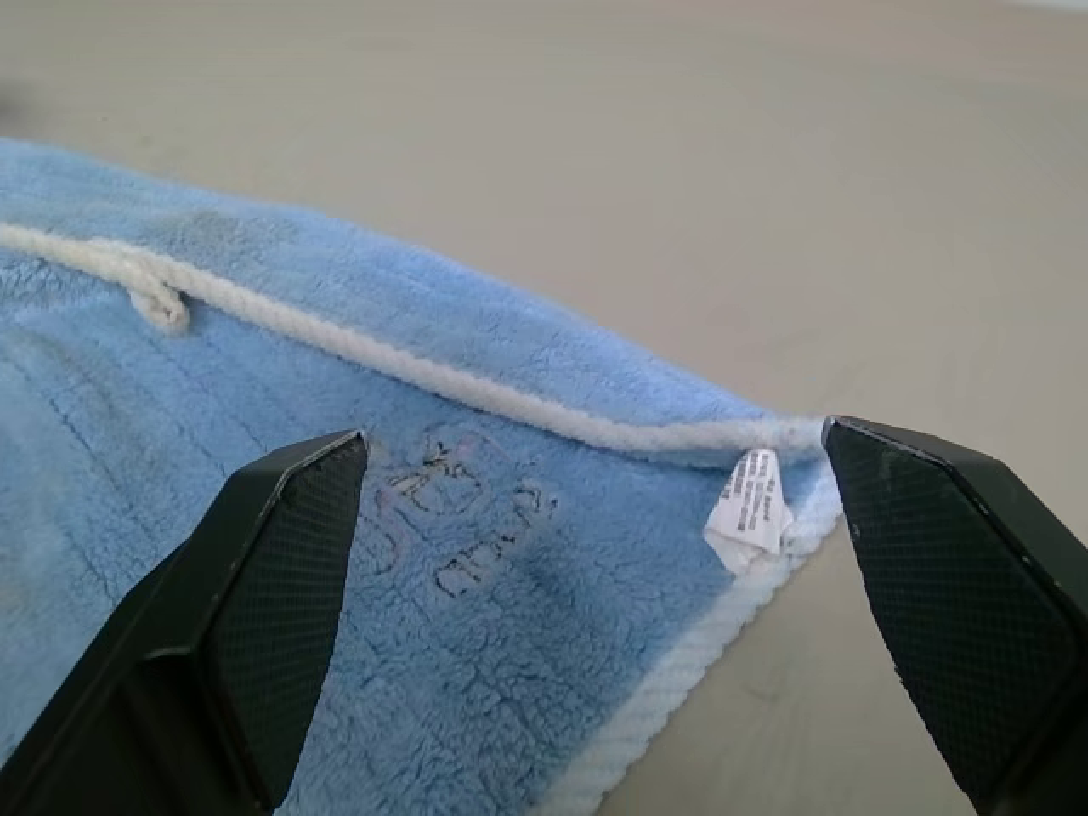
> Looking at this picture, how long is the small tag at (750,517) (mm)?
approximately 25 millimeters
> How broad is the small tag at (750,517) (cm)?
approximately 1.7 centimeters
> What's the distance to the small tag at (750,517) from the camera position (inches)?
approximately 5.9 inches
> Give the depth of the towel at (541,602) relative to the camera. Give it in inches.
approximately 5.7 inches
